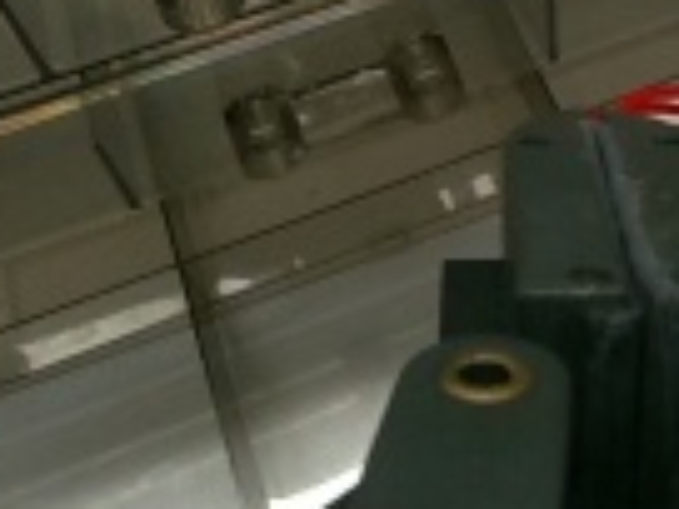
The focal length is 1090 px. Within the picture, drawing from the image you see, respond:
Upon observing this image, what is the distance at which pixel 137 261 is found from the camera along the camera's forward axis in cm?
21.7

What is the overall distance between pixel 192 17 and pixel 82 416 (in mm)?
96

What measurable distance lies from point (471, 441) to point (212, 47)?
0.321 ft

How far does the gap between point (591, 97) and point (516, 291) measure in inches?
5.66

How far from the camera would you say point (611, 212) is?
91mm

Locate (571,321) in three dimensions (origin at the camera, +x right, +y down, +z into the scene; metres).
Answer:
(0.017, 0.005, 0.080)

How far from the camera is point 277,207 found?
216 mm

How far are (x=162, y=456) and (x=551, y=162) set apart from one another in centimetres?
11.6

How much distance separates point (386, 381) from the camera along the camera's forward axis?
0.197 m

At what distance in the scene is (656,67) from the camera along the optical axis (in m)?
0.215

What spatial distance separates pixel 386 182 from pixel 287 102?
1.83 inches

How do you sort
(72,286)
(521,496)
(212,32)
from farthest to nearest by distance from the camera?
(72,286) > (212,32) > (521,496)

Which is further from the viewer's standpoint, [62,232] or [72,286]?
[72,286]

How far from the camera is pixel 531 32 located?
0.554 feet

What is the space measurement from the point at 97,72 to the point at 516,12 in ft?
0.205

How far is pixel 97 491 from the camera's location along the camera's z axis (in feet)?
0.650

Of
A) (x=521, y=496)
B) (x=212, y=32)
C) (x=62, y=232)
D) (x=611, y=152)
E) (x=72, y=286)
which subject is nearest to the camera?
(x=521, y=496)

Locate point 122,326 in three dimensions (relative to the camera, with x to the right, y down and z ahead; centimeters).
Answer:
(-3.9, 1.3, 21.2)

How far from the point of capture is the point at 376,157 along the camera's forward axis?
204 mm

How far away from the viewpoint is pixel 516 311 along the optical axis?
0.081 m

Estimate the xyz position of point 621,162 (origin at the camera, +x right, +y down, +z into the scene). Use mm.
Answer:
(27, -9, 100)

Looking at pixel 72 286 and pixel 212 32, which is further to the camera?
pixel 72 286

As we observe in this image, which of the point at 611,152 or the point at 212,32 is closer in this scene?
the point at 611,152
